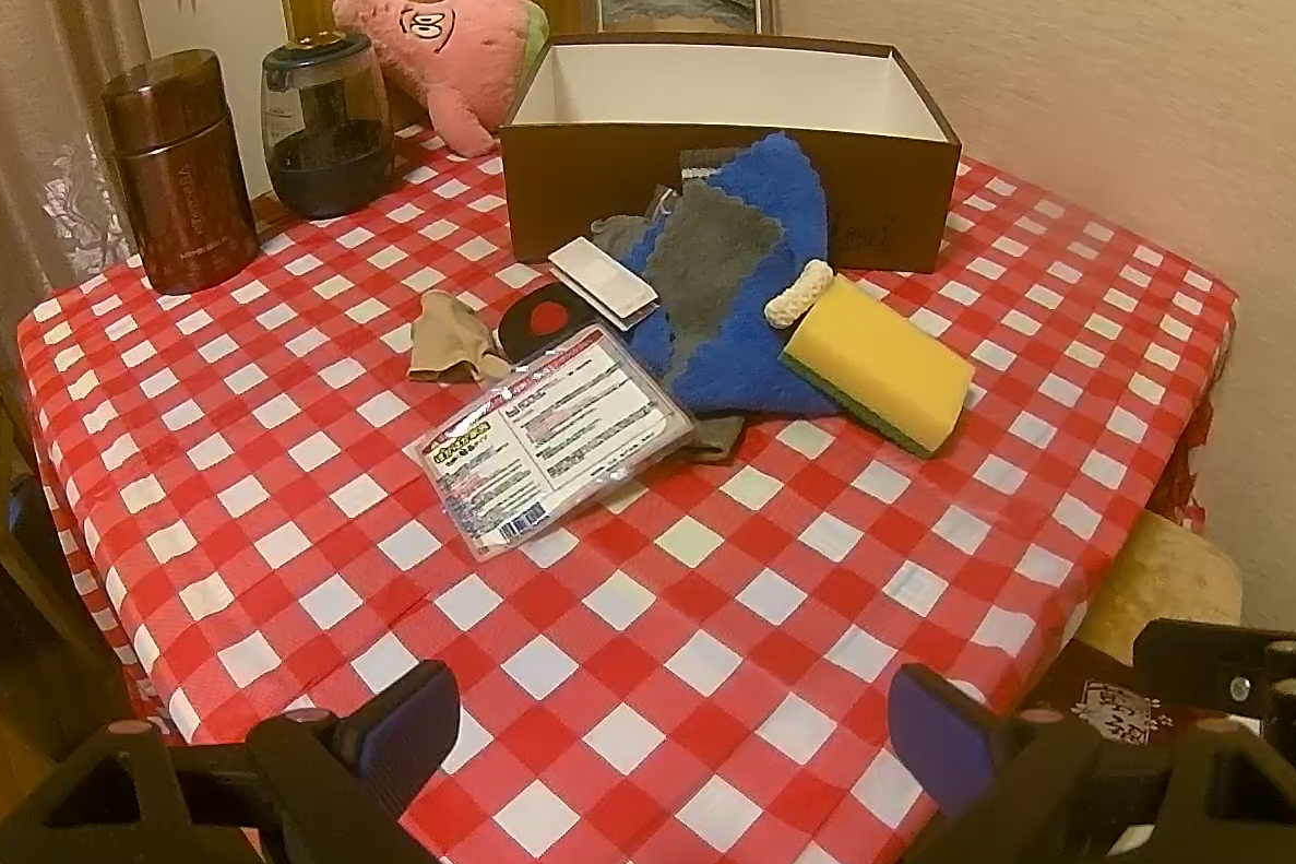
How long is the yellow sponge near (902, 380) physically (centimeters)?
10.9 cm

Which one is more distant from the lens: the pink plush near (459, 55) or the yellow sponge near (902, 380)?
the pink plush

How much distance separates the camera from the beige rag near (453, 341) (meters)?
0.508 m

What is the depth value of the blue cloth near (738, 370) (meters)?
0.482 m

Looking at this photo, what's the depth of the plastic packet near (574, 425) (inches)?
18.2 in

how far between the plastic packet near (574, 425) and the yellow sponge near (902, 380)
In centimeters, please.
19.2 cm

